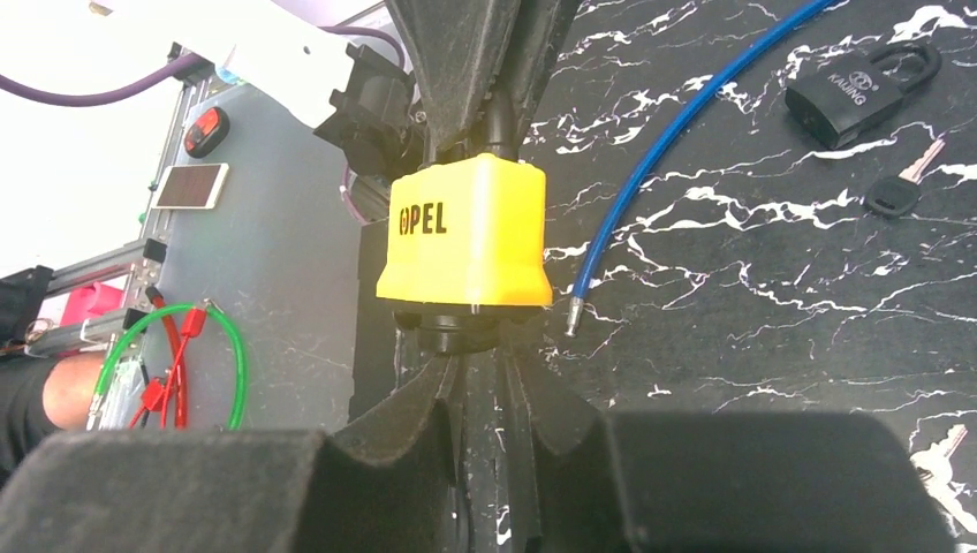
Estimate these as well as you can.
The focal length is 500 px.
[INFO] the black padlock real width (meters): 0.053
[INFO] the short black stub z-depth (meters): 0.122
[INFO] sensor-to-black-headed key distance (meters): 0.327
